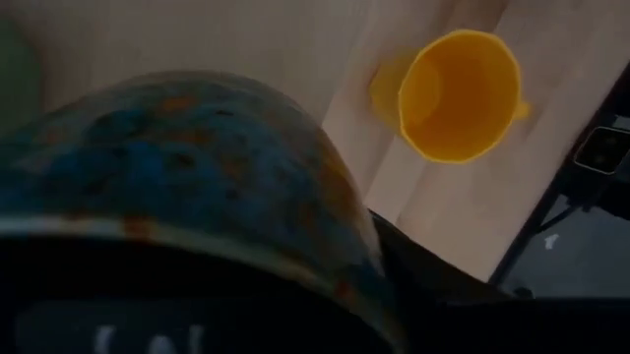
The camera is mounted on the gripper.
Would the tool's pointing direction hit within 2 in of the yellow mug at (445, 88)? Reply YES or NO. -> NO
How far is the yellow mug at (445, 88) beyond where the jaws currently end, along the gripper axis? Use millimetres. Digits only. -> 210
